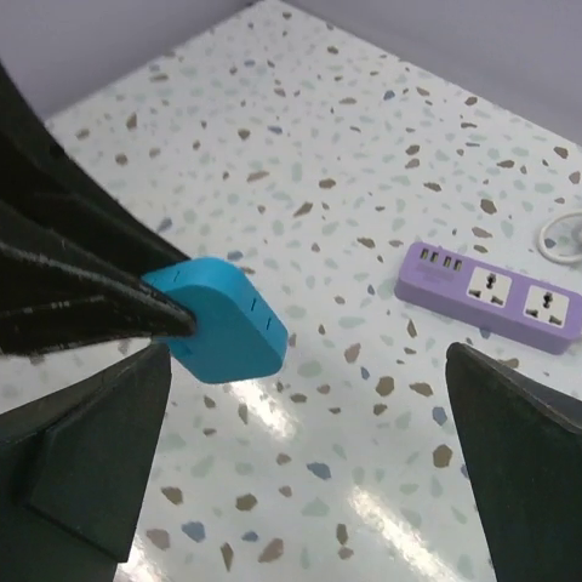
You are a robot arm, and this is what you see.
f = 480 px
Input: After turning this image a quarter turn clockwise, is the purple power strip below or above the blue plug?
A) above B) below
Output: B
Input: In Hebrew reading order, which of the purple power strip or the blue plug would be read last?
A) the purple power strip B) the blue plug
Output: B
Input: Towing the purple power strip and the blue plug away from the lens together, is the purple power strip the trailing one?
A) yes B) no
Output: B
Input: If the two objects were slid sideways until they lined up along the camera's line of sight, which would be blocked from view, the blue plug or the purple power strip?
A) the blue plug B) the purple power strip
Output: B
